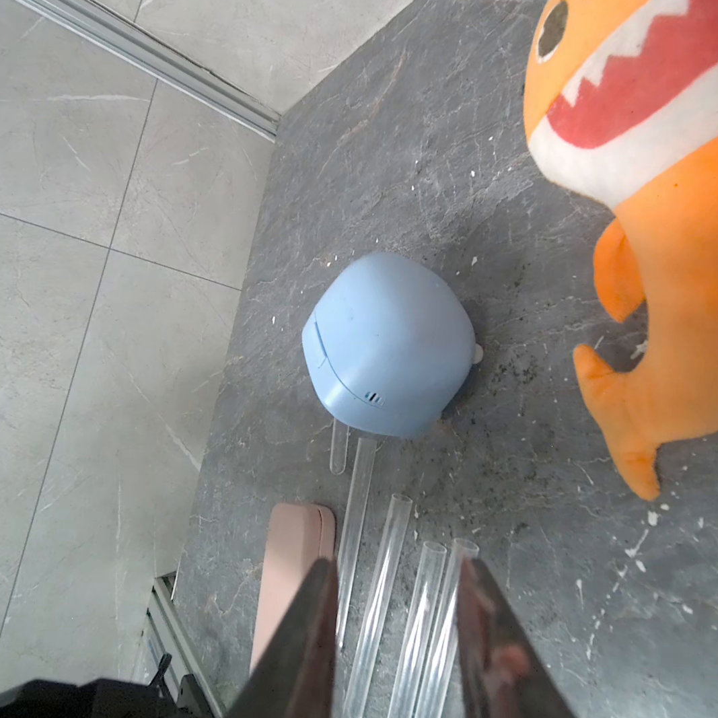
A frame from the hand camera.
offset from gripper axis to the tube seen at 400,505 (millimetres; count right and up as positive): (-3, -169)
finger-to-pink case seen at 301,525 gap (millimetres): 309
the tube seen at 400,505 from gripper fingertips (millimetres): 242
